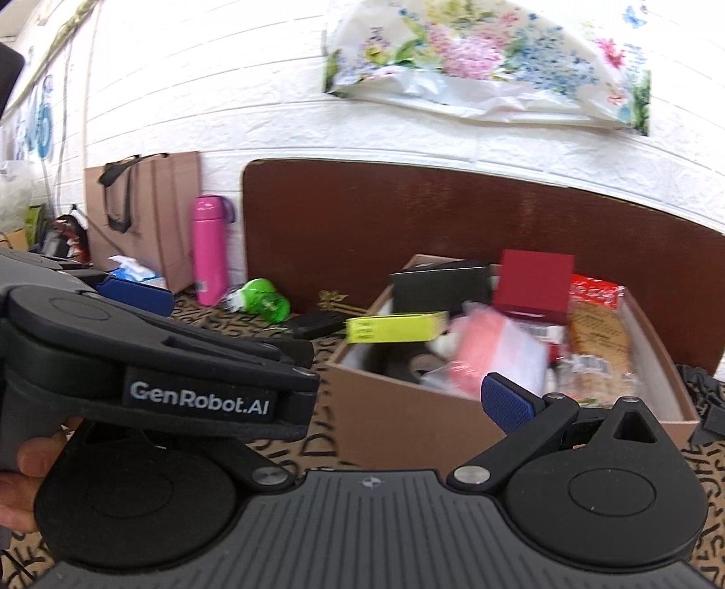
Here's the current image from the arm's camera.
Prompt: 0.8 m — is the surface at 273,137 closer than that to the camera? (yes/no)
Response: yes

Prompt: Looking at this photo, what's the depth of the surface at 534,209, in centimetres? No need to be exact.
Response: I'd say 39 cm.

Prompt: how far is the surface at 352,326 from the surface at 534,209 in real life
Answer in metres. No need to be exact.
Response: Looks like 0.29 m.

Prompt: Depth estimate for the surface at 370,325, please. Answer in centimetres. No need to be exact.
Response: Its depth is about 27 cm.

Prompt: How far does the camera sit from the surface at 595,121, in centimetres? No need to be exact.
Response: Roughly 33 cm.

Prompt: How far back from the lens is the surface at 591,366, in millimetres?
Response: I'd estimate 246 mm.

